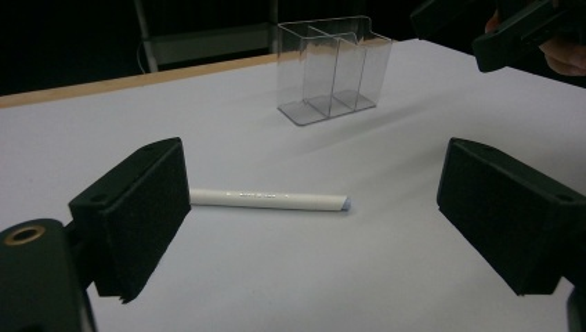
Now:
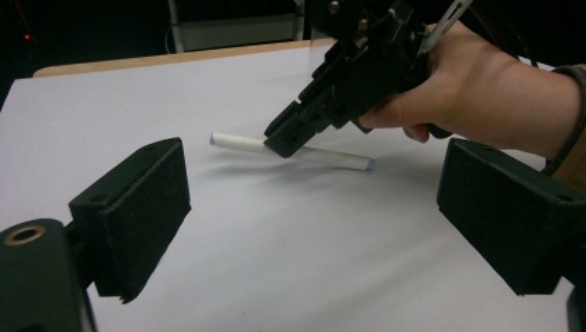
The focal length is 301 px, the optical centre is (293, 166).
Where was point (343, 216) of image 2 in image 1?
[321, 253]
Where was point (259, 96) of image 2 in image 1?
[228, 118]
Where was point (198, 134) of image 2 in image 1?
hidden
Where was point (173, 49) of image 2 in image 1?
[146, 64]
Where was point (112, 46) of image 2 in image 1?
[81, 64]
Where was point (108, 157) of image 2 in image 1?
[59, 201]
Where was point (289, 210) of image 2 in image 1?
[262, 251]
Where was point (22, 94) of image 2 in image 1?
out of view
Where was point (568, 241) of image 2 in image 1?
on the gripper
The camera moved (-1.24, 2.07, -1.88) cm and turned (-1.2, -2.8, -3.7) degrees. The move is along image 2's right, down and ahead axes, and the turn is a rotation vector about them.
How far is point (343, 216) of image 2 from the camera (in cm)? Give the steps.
In image 1: (321, 253)
Lens distortion: small
With the camera's turn undone = (321, 253) rotated by (1.2, 2.8, 3.7) degrees = (330, 249)
Parallax in y = 249 - 216 = 33 px
Pixels from centre = 249 - 166 = 83 px
Depth = (focal length · move down - pixels from centre · move ahead) / parallax = (301 · 2.07 - 83 · (-1.88)) / 33 = (623.07 - (-156.04)) / 33 = 779.11 / 33 = 23.6 cm
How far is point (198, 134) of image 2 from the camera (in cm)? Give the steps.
In image 1: hidden, so can't triangulate
Depth by eye ≈ 31.3 cm
